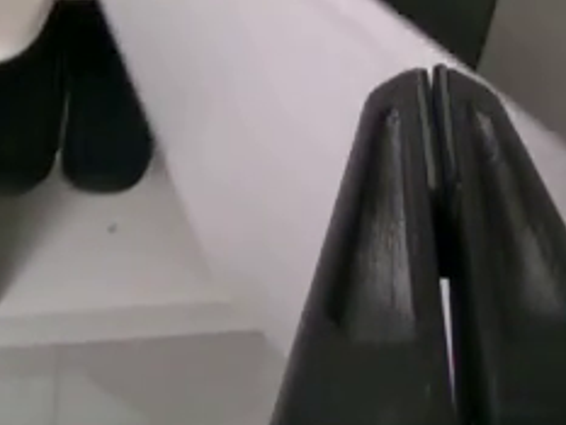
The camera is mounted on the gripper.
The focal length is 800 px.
**Taking depth into account, what's the distance between the spot at pixel (185, 61) and the spot at pixel (188, 409) (cm)? Reply in plain English.**
The segment joining the spot at pixel (185, 61) and the spot at pixel (188, 409) has a length of 74.3 cm.

**Is the spot at pixel (268, 212) further away from the camera than the spot at pixel (66, 280)? (Y/N)**
N.

**What's the spatial distance between the spot at pixel (268, 212) and the spot at pixel (154, 375) (cm)? Reply in plain English.**
The Euclidean distance from the spot at pixel (268, 212) to the spot at pixel (154, 375) measures 66.4 cm.

**From the camera's point of view, which is nearer: the spot at pixel (185, 61) or the spot at pixel (188, 409)? Reply in plain English.**
Between the spot at pixel (185, 61) and the spot at pixel (188, 409), the one more in the foreground is the spot at pixel (185, 61).

**Do you think the spot at pixel (129, 32) or the spot at pixel (154, 375) is closer to the camera? Reply in plain English.**
Comparing how far the spot at pixel (129, 32) and the spot at pixel (154, 375) are from the camera, the nearer is the spot at pixel (129, 32).

**Give me the range from the camera to the spot at pixel (30, 18). (in cm) Reply in plain English.**
Measured from the camera, the spot at pixel (30, 18) is 49.2 cm away.

**The spot at pixel (129, 32) from the spot at pixel (30, 18), distance (cm)? Reply in plain English.**
distance from the spot at pixel (129, 32) to the spot at pixel (30, 18) is roughly 9.7 cm

